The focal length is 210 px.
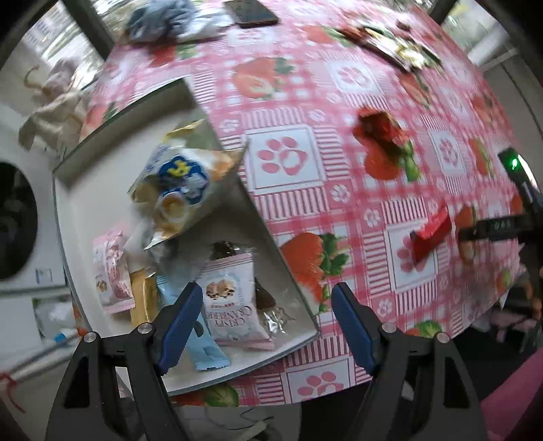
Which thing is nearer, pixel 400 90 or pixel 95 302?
pixel 95 302

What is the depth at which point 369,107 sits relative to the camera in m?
0.207

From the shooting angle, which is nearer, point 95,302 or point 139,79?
point 95,302

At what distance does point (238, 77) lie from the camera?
0.708 ft

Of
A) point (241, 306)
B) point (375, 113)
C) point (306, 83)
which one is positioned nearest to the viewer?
point (241, 306)

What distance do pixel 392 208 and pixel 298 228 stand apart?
11.1 centimetres

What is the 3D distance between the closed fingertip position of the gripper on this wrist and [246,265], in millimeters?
36

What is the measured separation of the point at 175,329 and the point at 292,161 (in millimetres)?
181

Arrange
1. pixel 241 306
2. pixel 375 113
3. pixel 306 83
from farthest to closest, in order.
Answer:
pixel 306 83
pixel 375 113
pixel 241 306

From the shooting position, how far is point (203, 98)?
211mm

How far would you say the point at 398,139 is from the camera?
0.181 meters

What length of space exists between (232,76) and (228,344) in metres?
0.308

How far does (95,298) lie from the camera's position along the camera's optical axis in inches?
6.76

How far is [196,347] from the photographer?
0.526 feet

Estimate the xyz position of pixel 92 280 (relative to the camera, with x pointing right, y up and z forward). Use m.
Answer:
(-0.203, -0.057, 0.175)

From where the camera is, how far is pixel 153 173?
0.127 meters

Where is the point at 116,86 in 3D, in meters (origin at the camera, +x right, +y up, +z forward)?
(-0.251, 0.239, 0.215)

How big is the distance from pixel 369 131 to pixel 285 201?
5.31 inches

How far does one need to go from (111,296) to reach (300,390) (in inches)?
8.50

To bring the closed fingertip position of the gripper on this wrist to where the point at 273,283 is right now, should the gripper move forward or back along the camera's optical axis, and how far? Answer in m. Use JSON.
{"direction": "forward", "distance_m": 0.053}

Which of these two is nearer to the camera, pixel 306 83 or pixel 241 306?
pixel 241 306

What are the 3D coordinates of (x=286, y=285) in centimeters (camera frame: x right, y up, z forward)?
(1.7, -4.9, 18.2)

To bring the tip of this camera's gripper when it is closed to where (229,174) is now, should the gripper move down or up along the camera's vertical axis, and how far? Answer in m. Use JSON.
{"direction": "up", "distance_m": 0.073}

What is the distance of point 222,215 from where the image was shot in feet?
0.622

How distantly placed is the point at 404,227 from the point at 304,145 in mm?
142

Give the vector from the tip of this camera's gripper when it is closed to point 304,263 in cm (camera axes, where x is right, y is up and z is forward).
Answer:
(3.5, 0.4, 6.2)

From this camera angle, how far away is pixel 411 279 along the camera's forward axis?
0.191 m
